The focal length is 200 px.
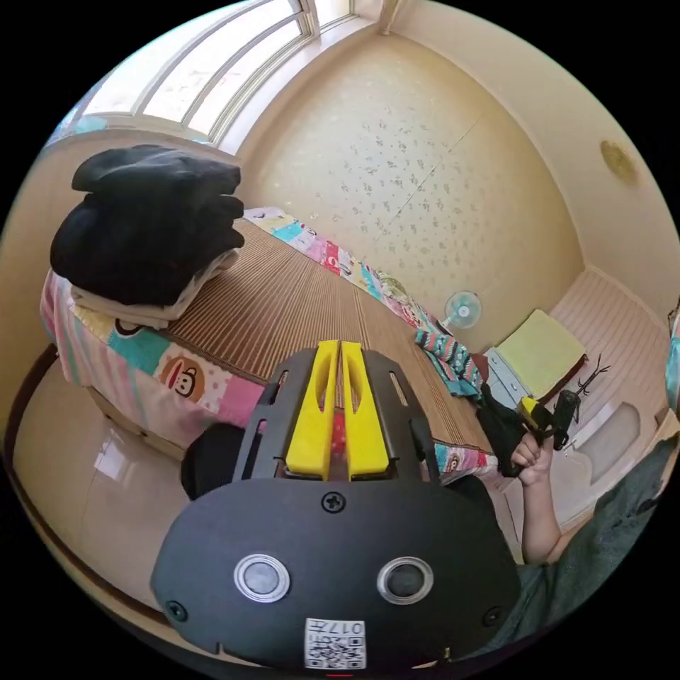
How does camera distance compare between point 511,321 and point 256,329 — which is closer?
point 256,329

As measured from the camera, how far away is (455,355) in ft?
3.70

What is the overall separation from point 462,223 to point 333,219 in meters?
1.35

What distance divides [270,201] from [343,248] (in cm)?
88.5

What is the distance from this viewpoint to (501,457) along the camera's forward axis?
763mm

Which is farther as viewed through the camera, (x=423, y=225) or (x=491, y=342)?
(x=491, y=342)

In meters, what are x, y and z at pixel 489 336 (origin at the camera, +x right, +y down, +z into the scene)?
(2.126, -0.172, 2.462)

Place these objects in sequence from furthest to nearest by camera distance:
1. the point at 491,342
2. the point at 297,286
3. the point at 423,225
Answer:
the point at 491,342 → the point at 423,225 → the point at 297,286

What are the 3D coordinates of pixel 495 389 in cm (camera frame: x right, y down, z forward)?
(205.0, 56.5, 221.7)

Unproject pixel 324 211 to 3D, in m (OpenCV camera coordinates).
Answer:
(-0.180, -1.308, 1.663)

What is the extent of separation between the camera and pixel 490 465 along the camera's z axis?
2.314 feet

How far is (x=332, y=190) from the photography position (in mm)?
1541

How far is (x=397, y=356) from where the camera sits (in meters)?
0.83

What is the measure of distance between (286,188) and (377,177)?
2.831 ft

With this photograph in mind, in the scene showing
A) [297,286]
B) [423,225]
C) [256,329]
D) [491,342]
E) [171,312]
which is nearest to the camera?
[171,312]

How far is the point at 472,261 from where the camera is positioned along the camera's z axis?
6.163 feet

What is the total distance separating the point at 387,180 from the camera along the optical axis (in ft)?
4.83

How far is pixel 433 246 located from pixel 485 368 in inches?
54.56

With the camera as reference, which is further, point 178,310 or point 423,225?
point 423,225

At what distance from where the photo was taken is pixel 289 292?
678 mm

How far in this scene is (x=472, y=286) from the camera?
2053 mm

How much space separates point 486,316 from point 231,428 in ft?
9.73

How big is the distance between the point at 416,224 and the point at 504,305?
5.471 ft
